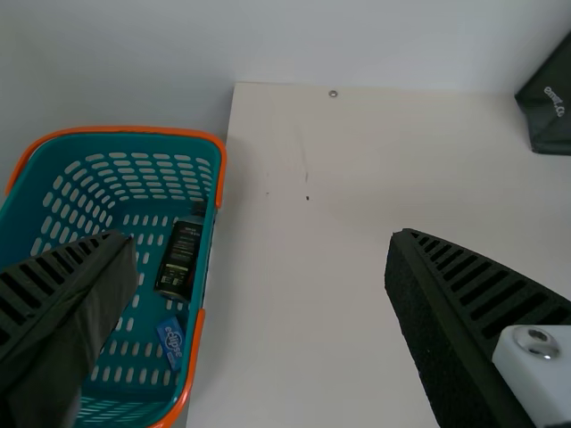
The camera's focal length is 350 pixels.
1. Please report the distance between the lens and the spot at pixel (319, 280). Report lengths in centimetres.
44.7 centimetres
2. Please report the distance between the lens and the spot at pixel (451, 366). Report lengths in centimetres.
7.1 centimetres
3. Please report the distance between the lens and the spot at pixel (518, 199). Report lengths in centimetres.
50.3 centimetres
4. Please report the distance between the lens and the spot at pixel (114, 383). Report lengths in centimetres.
51.3 centimetres
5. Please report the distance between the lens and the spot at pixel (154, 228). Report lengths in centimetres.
63.1 centimetres
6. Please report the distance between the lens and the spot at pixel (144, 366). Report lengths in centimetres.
52.4 centimetres
